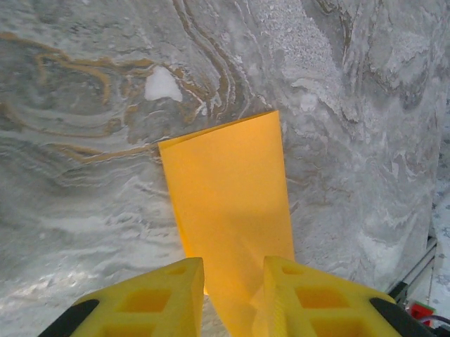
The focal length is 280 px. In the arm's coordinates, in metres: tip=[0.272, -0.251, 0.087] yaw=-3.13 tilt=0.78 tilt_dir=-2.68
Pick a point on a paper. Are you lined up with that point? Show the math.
Paper: pixel (223, 170)
Where the gripper would land if it went straight down: (142, 221)
Error right in the picture ~ 0.054 m
Error up in the picture ~ 0.023 m
Picture right, in the arm's axes = (cos(yaw), sin(yaw)) = (cos(-3.13), sin(-3.13)) = (-1.000, -0.012)
Picture up, in the arm's axes = (-sin(yaw), cos(yaw)) = (0.012, -1.000)
Move = error right * picture right + error up * picture up = 0.054 * (-1.000, -0.012) + 0.023 * (0.012, -1.000) = (-0.054, -0.024) m
New position = tip + move = (0.272, -0.251) + (-0.054, -0.024) = (0.218, -0.275) m
Distance to move = sqrt((-0.054)**2 + (-0.024)**2) = 0.059 m
Lined up (within 0.02 m)? 0.059 >= 0.02, so no
